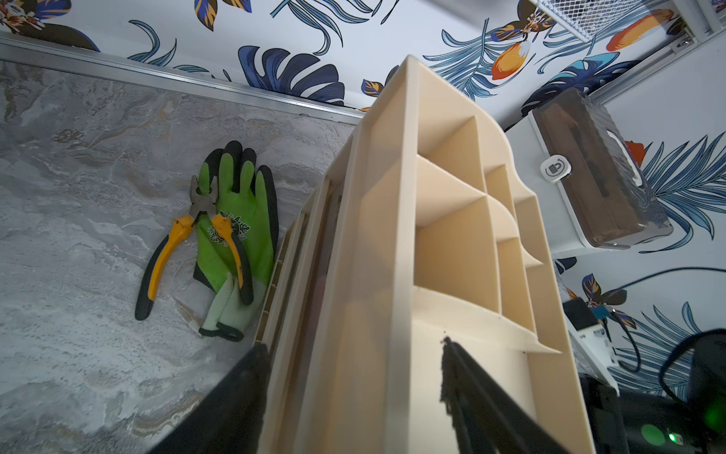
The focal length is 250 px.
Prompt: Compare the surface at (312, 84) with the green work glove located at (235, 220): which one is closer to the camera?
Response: The green work glove located at (235, 220)

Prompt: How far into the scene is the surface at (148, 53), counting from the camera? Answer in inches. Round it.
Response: 15 inches

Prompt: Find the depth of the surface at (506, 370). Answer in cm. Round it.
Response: 16 centimetres

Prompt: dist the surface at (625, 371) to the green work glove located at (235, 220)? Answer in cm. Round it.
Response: 93 centimetres

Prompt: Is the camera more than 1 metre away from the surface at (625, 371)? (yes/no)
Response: No

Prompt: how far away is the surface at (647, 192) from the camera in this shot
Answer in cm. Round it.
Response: 52 centimetres

